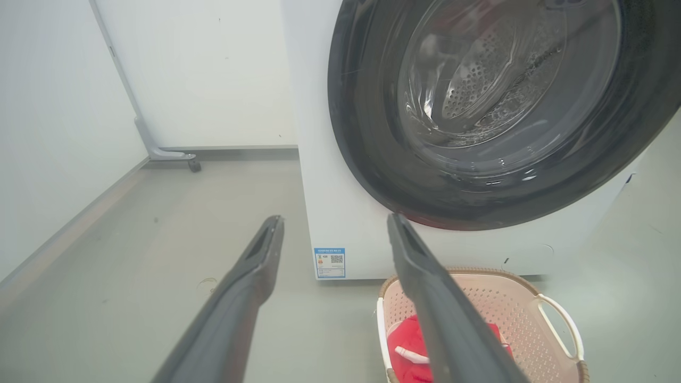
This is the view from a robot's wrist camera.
Give me the range from the camera to the surface at (x=368, y=248).
22.6 inches.
Give me the range from the camera to the surface at (x=540, y=295).
18.1 inches.
Give me the range from the camera to the surface at (x=117, y=96).
37.9 inches.
Give me the range from the camera to the surface at (x=333, y=206).
19.6 inches.
Give me the range from the camera to the surface at (x=401, y=336).
20.4 inches.
Give me the range from the camera to the surface at (x=365, y=42).
12.3 inches.
